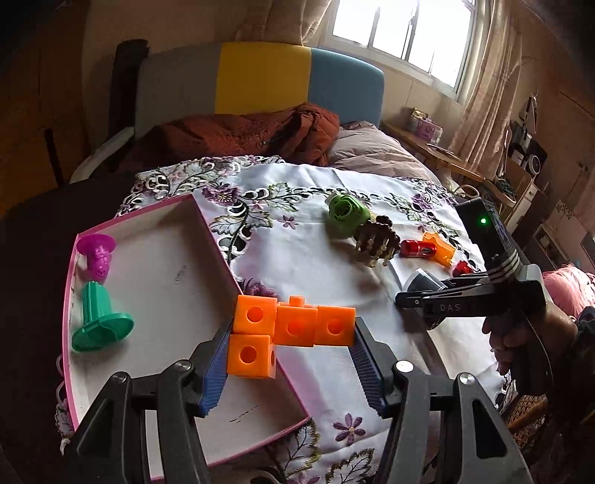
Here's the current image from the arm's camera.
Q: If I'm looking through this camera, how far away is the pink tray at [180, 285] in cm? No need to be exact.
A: roughly 22 cm
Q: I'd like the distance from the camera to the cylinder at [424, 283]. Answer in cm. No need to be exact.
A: roughly 24 cm
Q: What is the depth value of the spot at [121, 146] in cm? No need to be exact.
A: roughly 63 cm
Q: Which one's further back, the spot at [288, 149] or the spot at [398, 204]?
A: the spot at [288, 149]
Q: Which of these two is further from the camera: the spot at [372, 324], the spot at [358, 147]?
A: the spot at [358, 147]
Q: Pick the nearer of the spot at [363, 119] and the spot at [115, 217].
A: the spot at [115, 217]
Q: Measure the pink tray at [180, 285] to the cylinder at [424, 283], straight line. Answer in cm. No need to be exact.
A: roughly 27 cm
